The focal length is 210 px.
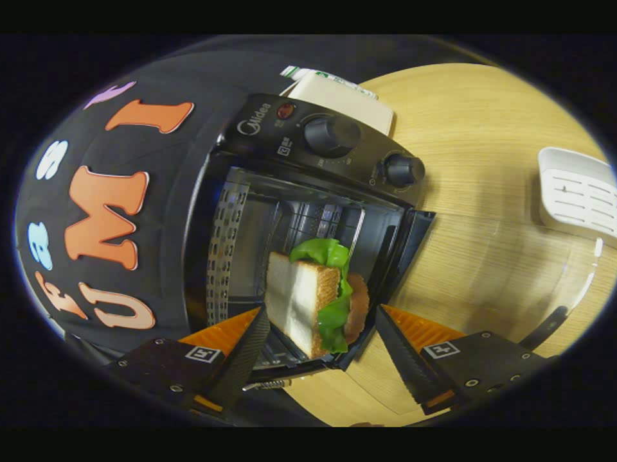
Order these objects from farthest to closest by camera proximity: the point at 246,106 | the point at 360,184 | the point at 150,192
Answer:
the point at 150,192 > the point at 360,184 > the point at 246,106

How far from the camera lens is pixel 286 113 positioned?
12.1cm

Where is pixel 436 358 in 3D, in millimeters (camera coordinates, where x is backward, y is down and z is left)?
(-60, 61, -53)

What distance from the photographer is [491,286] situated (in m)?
0.110

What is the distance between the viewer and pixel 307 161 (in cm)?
13.3

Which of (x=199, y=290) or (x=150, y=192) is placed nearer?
(x=199, y=290)

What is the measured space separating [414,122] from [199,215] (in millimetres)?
263

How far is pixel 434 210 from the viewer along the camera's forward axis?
0.574ft

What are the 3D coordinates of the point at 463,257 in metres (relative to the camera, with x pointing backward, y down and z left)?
(-0.140, 0.024, -0.129)

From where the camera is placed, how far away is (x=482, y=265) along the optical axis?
122 mm

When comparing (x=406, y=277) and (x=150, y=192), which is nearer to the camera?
(x=406, y=277)

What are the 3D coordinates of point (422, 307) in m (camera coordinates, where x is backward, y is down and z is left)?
(-0.162, 0.080, -0.105)

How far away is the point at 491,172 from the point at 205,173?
222 mm

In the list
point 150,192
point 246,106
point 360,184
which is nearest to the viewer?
point 246,106

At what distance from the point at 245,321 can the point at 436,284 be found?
0.159 meters

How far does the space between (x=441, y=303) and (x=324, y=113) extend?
0.201 meters

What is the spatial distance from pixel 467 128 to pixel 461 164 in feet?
0.173

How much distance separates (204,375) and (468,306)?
18.4cm

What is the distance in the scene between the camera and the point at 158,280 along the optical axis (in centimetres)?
50.8

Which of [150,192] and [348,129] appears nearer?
[348,129]

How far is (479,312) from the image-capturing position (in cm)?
11.3

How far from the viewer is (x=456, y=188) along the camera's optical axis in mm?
157

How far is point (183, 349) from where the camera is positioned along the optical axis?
0.230 ft
